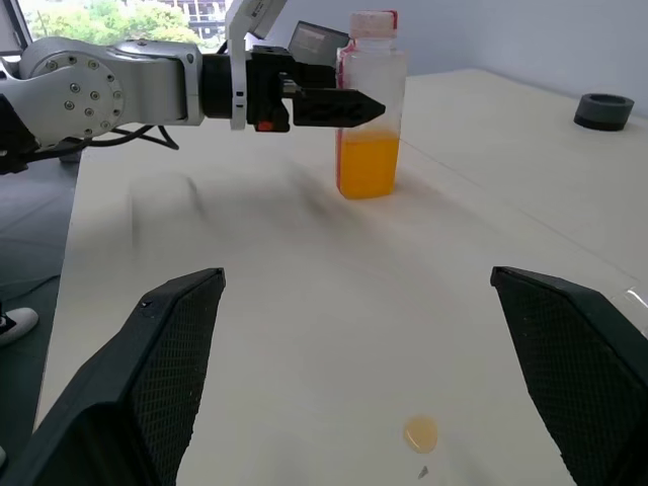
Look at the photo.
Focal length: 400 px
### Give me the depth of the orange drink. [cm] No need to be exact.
About 38 centimetres from the camera.

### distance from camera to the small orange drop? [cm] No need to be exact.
Looks like 20 centimetres.

